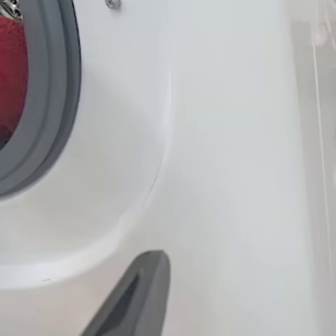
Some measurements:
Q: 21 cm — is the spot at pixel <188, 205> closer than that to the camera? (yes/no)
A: No
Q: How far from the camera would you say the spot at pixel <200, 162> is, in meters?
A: 0.315 m
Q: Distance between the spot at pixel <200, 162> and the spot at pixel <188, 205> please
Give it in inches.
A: 1.4 in
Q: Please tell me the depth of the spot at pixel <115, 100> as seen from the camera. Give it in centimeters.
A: 33.6 cm
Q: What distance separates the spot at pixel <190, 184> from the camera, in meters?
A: 0.328 m
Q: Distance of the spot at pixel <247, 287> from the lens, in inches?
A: 14.3 in
